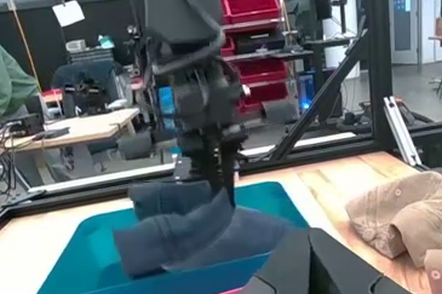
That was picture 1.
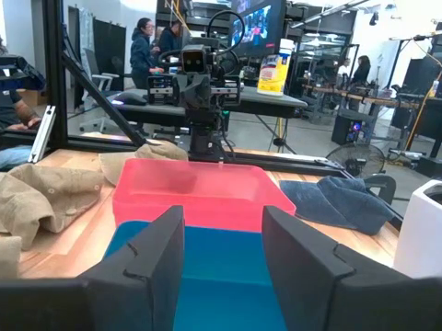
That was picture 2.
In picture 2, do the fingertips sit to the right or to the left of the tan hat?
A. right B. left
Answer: A. right
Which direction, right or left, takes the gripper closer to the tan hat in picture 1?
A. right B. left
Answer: A. right
